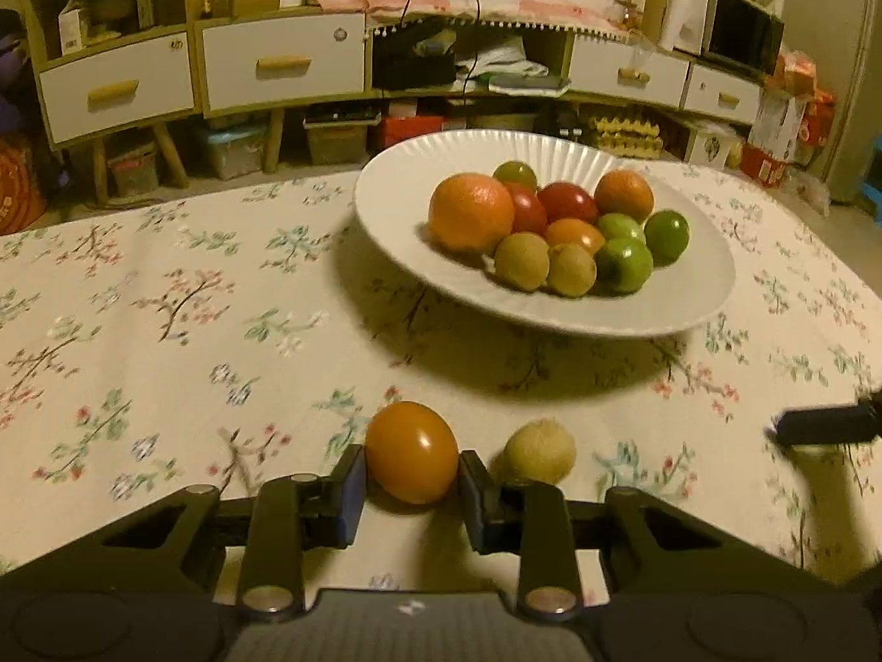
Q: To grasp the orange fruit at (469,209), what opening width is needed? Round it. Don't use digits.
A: Four centimetres
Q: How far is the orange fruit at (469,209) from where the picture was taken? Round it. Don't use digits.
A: Twenty-one centimetres
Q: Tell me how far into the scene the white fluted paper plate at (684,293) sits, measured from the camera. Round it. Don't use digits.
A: Twenty centimetres
